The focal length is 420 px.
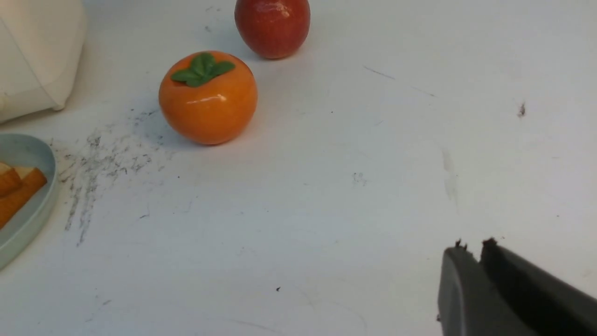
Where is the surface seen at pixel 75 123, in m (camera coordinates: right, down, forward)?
(-0.229, -0.052, 0.422)

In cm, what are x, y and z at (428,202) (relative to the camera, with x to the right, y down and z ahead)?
(8.3, 1.8, 28.8)

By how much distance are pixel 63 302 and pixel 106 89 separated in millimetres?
270

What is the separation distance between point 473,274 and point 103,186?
32.3cm

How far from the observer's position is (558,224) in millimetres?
261

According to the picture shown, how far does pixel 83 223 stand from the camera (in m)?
0.317

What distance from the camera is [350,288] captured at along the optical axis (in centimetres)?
24.9

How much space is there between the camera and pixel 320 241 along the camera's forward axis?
0.276m

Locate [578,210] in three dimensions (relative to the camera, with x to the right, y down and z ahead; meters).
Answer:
(0.170, 0.022, 0.267)

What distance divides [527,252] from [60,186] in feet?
1.154

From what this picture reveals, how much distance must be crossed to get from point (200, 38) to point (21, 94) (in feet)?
0.701

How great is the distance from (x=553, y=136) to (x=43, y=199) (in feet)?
1.298

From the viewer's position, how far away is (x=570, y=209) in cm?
26.8

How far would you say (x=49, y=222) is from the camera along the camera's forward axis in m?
0.323

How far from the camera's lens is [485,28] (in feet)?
1.476

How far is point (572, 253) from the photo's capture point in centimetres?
24.6

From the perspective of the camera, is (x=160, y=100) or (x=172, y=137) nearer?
(x=160, y=100)

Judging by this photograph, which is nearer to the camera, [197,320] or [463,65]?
[197,320]

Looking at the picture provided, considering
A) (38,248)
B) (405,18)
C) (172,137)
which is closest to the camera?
(38,248)

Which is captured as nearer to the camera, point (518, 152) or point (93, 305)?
point (93, 305)

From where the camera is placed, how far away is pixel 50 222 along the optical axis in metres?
0.323

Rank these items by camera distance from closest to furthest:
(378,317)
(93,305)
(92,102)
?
(378,317), (93,305), (92,102)

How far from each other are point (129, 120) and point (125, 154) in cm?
5.4
